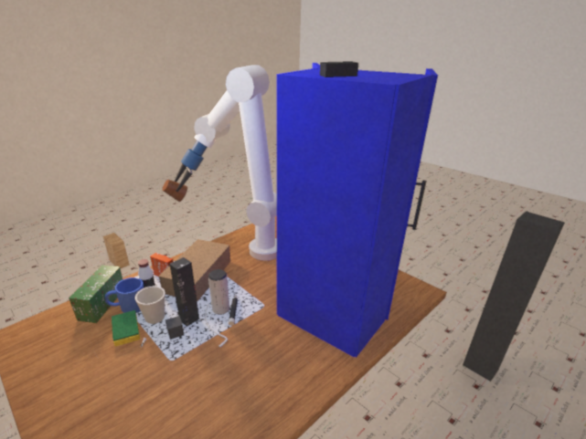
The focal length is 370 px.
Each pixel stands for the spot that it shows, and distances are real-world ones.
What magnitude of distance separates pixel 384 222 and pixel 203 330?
582 millimetres

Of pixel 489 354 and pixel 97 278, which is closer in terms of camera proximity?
pixel 97 278

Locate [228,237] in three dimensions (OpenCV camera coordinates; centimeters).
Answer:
(-26.4, 7.4, 147.0)

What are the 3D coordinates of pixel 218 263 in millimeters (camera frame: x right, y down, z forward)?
(-251, 149, 1221)

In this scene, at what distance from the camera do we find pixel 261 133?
1160 mm

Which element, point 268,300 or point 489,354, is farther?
point 489,354

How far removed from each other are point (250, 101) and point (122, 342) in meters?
0.777

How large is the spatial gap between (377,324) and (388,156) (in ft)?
1.687

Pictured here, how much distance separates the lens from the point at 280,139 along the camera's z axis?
32.55 inches

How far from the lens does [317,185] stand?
812 millimetres

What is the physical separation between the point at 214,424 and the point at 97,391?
0.302 meters

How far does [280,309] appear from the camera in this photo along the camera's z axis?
1.054 m

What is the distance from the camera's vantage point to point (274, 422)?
2.539 feet

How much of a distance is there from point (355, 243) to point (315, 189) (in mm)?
146

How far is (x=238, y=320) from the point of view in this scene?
1047 millimetres

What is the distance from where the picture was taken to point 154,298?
3.463 ft

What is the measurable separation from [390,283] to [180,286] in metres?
0.561

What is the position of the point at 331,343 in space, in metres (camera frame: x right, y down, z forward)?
(0.102, 0.334, 0.975)

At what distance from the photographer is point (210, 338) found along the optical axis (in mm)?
983

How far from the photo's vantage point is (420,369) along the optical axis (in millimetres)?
2049
